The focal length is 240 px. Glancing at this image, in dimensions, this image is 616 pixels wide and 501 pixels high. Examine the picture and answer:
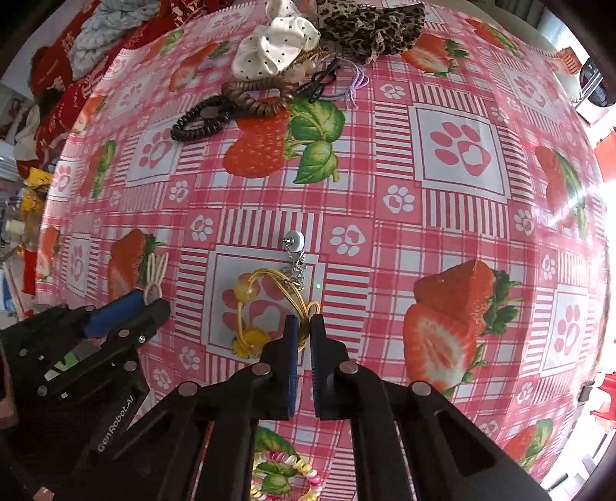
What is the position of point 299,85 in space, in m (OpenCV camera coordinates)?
(-0.002, -0.135, 0.143)

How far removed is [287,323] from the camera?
0.120 m

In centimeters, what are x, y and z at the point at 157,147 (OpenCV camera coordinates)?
(-13.5, -10.8, 17.2)

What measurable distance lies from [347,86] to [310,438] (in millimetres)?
254

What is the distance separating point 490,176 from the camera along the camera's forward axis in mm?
116

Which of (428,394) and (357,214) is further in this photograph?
(357,214)

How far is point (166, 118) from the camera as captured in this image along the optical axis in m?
0.176

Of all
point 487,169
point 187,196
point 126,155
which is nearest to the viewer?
point 487,169

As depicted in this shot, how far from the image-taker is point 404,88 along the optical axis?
13.3cm

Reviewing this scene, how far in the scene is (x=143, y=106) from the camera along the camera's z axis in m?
0.191

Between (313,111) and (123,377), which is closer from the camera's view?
(123,377)

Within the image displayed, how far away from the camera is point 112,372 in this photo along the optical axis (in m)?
0.073

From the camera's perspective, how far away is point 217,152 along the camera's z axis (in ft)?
0.514

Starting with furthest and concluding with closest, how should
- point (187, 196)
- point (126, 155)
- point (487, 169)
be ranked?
1. point (126, 155)
2. point (187, 196)
3. point (487, 169)

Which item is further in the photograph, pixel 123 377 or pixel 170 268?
pixel 170 268

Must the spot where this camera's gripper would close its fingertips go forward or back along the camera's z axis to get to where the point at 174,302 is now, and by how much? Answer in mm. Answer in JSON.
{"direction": "forward", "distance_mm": 24}

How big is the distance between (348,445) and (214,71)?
0.344 meters

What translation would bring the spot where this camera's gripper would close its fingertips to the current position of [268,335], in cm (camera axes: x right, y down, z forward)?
(-2.1, 0.8, 0.9)

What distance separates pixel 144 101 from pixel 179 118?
120mm

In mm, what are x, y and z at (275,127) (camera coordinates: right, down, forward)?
(-19, -97, 149)

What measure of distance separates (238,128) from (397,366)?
196 mm

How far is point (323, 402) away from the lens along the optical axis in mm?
71

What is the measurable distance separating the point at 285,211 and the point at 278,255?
0.027m

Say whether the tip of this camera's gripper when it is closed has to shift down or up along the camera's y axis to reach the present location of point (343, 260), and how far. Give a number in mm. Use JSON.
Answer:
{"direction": "up", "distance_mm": 38}

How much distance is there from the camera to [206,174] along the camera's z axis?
0.157 meters

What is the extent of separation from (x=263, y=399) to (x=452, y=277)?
11.9cm

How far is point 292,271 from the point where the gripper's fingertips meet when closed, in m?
0.033
